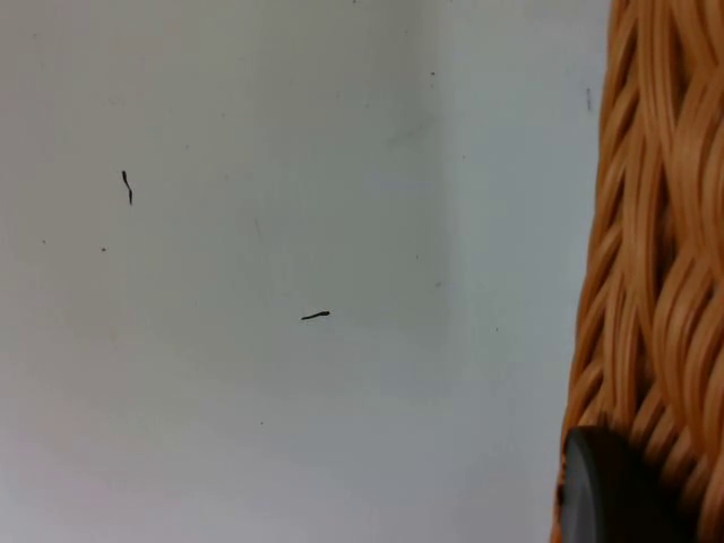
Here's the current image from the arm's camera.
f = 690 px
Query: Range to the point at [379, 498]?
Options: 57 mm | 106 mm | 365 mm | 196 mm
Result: 365 mm
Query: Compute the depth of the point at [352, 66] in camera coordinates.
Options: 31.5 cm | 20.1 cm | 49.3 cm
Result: 31.5 cm
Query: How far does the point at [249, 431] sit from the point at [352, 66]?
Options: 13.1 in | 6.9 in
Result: 6.9 in
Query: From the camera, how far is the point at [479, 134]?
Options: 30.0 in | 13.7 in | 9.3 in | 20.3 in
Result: 13.7 in
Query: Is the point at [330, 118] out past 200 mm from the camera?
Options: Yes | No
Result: Yes
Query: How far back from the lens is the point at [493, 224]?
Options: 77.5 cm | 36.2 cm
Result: 36.2 cm
